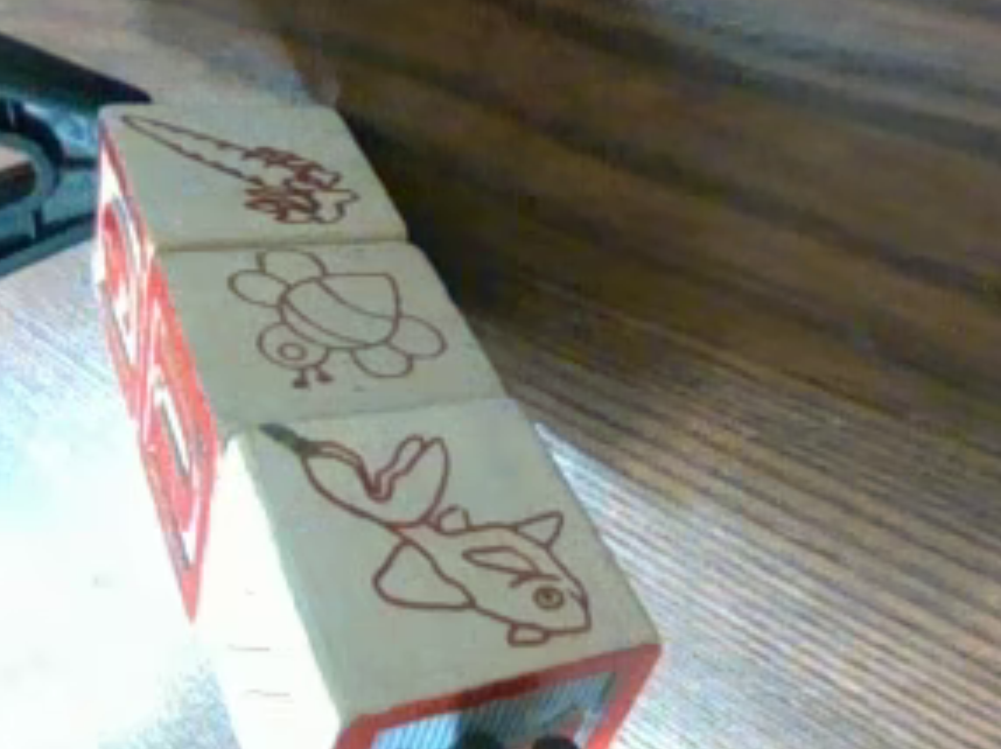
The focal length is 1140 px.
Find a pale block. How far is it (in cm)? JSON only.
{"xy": [421, 610], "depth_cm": 9.2}
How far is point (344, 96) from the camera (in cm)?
15.1
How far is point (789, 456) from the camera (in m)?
0.12
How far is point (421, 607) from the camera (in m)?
0.09
